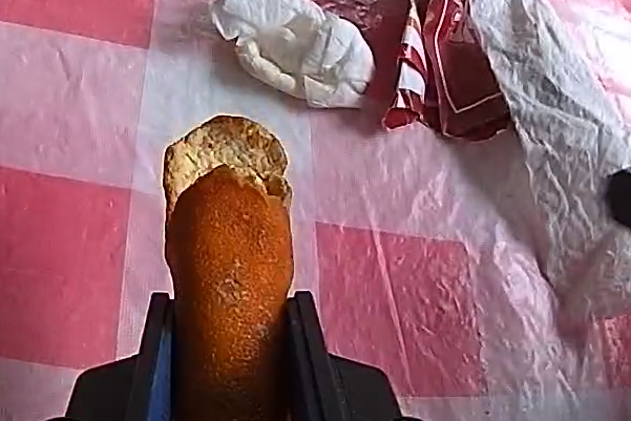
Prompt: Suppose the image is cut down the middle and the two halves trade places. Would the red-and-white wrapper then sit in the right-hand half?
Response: no

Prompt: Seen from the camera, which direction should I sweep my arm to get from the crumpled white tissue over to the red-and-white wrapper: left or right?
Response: right

